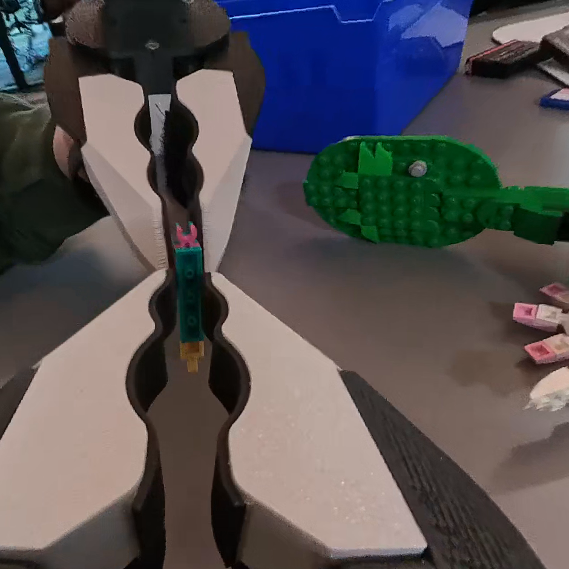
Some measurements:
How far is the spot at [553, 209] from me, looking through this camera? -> About 23.9 cm from the camera.
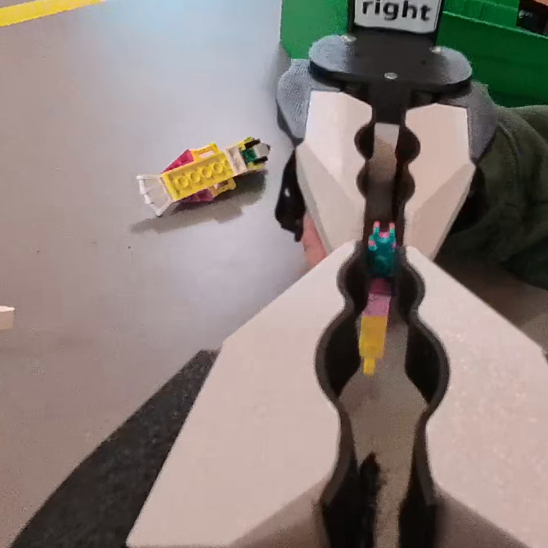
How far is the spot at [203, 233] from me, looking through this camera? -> About 30.7 cm from the camera.
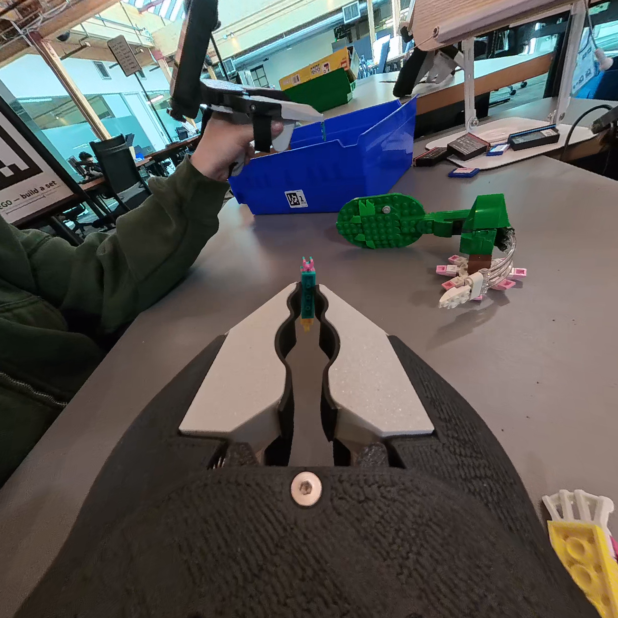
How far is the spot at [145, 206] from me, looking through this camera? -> About 37.0 cm from the camera.
